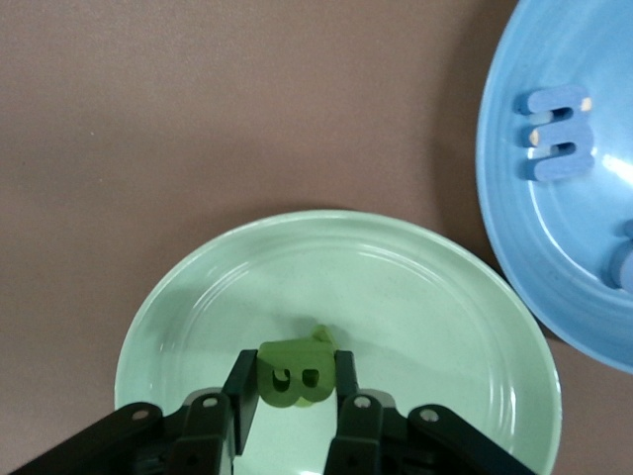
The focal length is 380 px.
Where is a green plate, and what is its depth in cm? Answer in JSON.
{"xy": [436, 331], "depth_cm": 18.1}
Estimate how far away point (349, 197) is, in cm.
17.4
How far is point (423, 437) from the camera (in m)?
0.102
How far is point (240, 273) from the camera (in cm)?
18.0
